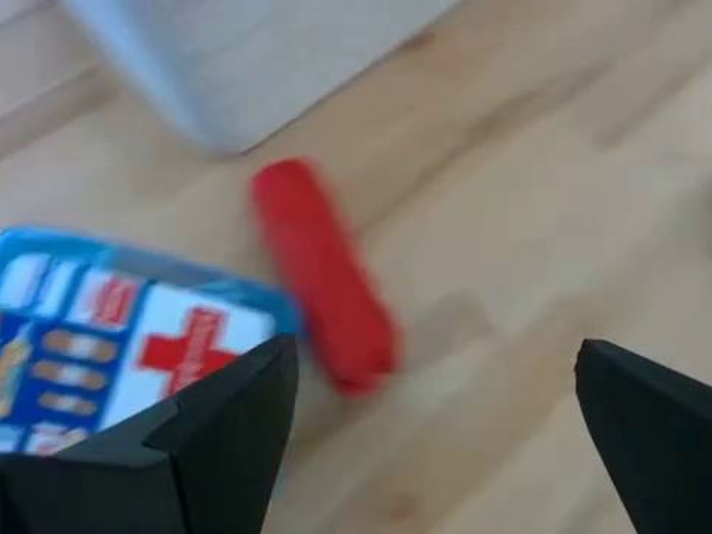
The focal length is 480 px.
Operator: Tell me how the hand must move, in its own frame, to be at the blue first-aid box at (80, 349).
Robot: Left 136 mm, down 39 mm, forward 71 mm.
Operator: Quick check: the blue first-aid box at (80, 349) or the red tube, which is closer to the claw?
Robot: The red tube.
